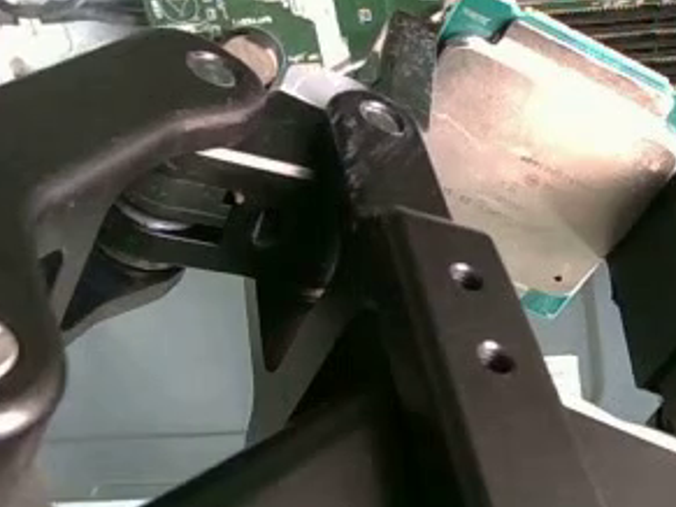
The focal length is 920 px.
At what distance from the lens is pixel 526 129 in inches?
5.44

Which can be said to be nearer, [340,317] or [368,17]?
[340,317]

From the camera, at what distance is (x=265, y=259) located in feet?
0.386

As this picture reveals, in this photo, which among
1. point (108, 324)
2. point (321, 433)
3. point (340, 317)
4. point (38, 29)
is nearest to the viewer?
point (321, 433)

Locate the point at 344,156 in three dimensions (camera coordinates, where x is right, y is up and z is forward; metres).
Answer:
(0.001, 0.011, 0.107)

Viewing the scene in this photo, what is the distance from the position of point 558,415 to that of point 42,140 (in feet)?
0.171

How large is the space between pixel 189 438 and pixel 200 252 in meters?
0.139

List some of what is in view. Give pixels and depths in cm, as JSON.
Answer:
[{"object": "cpu", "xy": [554, 154], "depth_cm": 14.0}]

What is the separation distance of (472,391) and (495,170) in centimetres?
7.4

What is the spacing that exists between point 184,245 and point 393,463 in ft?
0.161

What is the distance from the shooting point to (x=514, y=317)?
0.281 ft

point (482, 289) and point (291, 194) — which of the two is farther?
point (291, 194)

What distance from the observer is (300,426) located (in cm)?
7.7

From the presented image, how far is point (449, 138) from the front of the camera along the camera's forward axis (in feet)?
0.463

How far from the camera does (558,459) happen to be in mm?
72

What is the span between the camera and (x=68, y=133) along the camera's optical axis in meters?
0.089

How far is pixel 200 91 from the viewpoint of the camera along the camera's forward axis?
10.3 centimetres

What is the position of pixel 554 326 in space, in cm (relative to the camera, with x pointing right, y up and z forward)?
(5.9, -2.0, 24.6)
